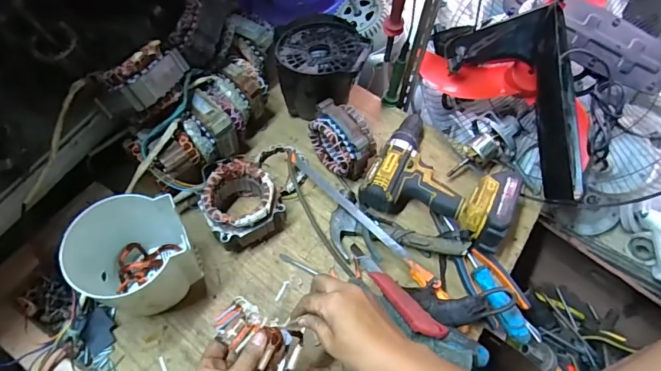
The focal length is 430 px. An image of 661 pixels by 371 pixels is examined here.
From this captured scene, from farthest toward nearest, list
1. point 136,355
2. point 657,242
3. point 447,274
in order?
1. point 657,242
2. point 447,274
3. point 136,355

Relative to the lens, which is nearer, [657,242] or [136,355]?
[136,355]

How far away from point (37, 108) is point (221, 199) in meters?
0.282

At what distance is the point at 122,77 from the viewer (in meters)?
0.557

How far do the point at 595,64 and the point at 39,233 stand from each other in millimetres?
854

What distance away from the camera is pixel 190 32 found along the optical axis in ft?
1.995

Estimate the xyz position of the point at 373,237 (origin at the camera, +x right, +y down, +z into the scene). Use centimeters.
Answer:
(6.3, 7.6, 62.3)

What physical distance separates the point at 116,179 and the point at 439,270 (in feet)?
1.692

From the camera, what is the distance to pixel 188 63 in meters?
0.625

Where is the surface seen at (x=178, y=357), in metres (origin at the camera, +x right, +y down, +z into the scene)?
(-0.200, 0.227, 0.574)

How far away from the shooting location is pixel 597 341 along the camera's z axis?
77.9cm

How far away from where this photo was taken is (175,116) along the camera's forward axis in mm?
596

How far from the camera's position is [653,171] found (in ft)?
2.265

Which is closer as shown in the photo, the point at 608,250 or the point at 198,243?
the point at 198,243

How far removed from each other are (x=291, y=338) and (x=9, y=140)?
1.368ft

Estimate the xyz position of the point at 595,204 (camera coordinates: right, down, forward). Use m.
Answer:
(0.499, 0.035, 0.803)

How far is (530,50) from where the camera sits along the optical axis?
622 millimetres

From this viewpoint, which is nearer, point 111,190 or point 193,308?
point 193,308

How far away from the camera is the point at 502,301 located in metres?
0.590

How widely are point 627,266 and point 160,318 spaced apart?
81.3cm

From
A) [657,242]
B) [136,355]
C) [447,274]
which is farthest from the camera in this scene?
[657,242]

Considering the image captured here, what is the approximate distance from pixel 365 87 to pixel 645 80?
448mm

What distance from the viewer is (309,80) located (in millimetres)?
684
